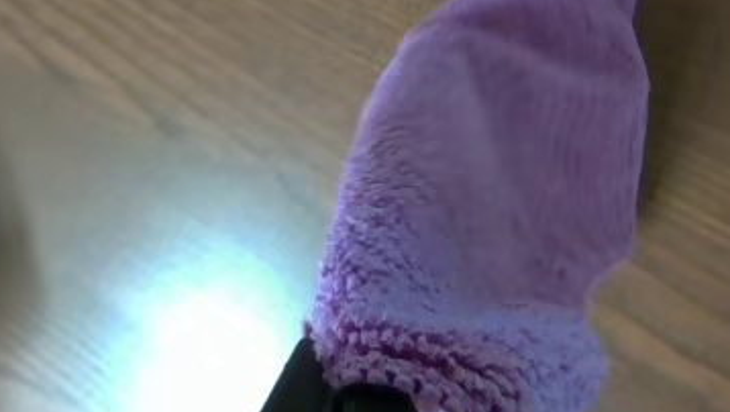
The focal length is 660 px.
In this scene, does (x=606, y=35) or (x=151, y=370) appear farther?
(x=151, y=370)

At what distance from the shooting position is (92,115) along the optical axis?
1.286ft

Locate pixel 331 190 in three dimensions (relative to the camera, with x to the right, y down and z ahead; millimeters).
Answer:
(-19, -9, 366)

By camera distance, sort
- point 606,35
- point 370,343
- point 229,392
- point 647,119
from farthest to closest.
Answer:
point 229,392
point 647,119
point 606,35
point 370,343

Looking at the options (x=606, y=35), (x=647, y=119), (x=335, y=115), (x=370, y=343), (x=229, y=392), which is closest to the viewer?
(x=370, y=343)

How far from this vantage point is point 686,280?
33.6 centimetres

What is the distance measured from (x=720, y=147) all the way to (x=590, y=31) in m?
0.09

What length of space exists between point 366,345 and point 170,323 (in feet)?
1.09

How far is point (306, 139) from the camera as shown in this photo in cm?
36.7

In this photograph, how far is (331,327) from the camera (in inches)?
3.56

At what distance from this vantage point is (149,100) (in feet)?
1.26

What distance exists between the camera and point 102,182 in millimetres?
394

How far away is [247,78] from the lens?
14.58 inches

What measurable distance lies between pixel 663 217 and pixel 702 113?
54 mm

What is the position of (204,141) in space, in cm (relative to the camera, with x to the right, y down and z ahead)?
(-9.3, -3.7, 37.9)

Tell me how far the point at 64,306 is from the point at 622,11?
35.9 centimetres

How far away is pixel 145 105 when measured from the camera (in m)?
0.38

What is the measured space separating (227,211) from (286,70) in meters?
0.09

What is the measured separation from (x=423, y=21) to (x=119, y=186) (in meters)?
0.20

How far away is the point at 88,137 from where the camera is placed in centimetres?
39.4

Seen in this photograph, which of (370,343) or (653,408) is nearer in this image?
(370,343)

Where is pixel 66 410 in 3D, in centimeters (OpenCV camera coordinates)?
(-18.6, 12.7, 41.4)

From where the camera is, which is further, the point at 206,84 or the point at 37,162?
the point at 37,162
